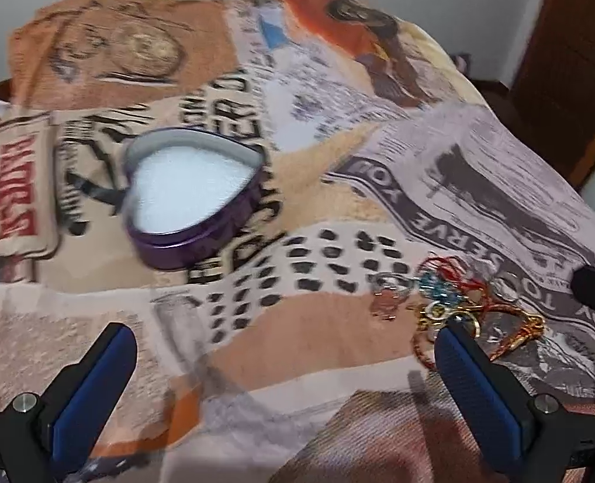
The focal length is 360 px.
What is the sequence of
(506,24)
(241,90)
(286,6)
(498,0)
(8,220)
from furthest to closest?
(506,24) > (498,0) > (286,6) > (241,90) > (8,220)

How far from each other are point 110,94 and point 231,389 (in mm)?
436

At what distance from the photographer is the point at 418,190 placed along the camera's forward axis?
0.795 ft

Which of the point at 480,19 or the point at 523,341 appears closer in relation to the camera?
the point at 523,341

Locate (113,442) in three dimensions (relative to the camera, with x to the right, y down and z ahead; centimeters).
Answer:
(-8.5, 9.6, 13.3)

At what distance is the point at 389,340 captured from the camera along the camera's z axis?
154mm

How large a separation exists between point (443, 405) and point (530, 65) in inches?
88.61

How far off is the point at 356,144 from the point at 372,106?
0.218 feet

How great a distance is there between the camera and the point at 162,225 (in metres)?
0.208

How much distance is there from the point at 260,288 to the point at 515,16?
2279mm

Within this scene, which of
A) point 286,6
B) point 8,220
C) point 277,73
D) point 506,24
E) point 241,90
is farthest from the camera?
point 506,24

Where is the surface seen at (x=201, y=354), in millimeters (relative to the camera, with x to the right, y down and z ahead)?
(-47, 57, 168)

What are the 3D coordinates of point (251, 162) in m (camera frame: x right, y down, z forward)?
(-0.031, -0.054, 0.239)

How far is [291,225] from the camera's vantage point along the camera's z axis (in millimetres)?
208

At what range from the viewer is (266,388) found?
0.450 feet

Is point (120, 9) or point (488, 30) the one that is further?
point (488, 30)

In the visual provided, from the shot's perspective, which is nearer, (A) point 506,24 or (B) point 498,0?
(B) point 498,0

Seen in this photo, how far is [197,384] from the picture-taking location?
151mm

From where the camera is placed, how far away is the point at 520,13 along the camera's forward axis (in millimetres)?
1486

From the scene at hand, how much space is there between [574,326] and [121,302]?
10.14 inches

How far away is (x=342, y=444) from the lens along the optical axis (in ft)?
0.383

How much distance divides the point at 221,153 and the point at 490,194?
0.221 m

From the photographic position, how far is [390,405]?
128mm
